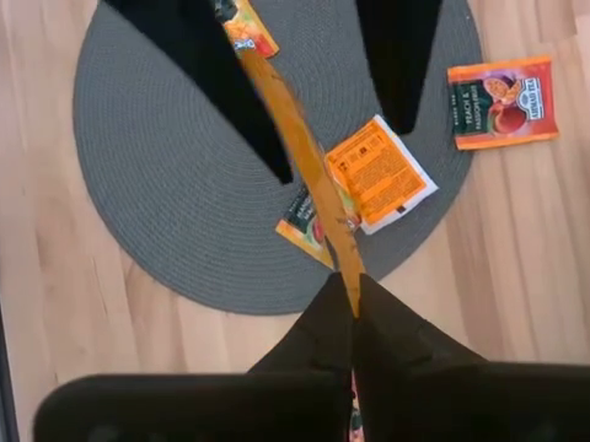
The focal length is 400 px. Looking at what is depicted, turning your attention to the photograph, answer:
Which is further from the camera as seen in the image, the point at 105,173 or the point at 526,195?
the point at 105,173

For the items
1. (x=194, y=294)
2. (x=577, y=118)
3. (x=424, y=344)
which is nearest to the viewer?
(x=424, y=344)

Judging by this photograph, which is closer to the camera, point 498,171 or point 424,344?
point 424,344

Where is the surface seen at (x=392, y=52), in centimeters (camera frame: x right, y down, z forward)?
(2.4, -4.2, 9.7)

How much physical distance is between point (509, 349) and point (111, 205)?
14.56 inches

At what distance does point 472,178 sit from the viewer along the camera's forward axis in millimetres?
310

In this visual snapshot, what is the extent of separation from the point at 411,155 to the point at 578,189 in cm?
12.8

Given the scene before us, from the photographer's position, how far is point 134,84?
1.237 ft

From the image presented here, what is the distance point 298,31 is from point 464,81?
0.144m

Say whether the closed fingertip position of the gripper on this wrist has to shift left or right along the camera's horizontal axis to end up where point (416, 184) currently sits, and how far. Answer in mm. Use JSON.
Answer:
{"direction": "right", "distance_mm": 82}

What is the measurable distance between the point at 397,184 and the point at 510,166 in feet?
0.289

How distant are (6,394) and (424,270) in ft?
1.416

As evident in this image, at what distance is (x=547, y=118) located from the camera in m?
0.295

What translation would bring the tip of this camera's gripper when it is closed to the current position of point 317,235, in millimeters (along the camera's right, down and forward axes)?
(5, -7, 223)

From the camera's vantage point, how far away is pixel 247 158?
351mm

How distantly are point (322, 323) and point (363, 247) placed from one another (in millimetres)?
259

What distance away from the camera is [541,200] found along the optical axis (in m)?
0.298

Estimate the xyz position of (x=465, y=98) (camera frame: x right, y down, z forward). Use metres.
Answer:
(0.134, -0.096, 0.307)

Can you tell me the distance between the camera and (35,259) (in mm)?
406

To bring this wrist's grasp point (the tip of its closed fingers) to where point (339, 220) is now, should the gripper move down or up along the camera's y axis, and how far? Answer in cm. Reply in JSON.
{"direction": "up", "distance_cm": 1.9}

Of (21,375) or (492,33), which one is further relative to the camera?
(21,375)

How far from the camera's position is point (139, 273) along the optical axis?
0.378m

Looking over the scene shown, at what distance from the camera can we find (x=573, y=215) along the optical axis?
293 mm

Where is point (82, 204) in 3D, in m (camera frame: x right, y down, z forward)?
(-0.205, -0.016, 0.393)

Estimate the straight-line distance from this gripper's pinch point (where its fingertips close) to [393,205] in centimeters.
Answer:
22.2

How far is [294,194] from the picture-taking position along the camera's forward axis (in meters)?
0.341

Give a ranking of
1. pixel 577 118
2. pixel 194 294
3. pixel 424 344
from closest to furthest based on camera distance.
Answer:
pixel 424 344
pixel 577 118
pixel 194 294
